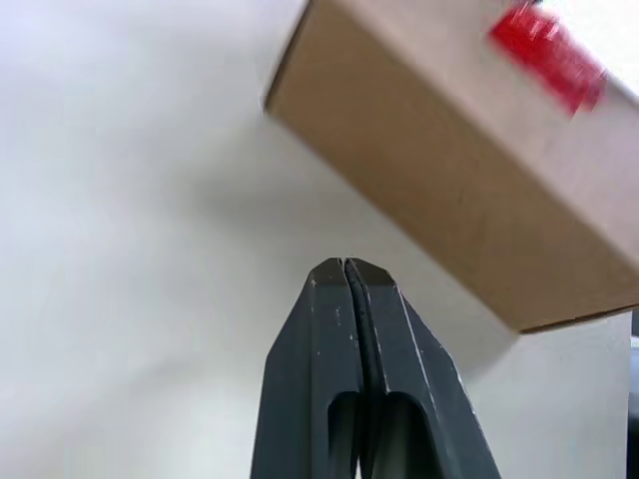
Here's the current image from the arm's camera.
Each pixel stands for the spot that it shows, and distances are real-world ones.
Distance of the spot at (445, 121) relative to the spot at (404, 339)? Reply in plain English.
approx 8.3 cm
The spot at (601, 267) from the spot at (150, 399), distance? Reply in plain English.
That's roughly 14.7 cm.
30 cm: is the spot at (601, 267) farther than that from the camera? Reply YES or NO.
NO
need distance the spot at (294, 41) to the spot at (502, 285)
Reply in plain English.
Close to 12.3 cm.
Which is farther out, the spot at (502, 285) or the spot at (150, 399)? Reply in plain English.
The spot at (502, 285) is more distant.
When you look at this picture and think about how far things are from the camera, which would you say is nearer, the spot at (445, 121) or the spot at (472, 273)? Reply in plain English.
The spot at (445, 121) sits closer.
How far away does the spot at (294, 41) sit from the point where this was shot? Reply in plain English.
Approximately 13.1 cm.
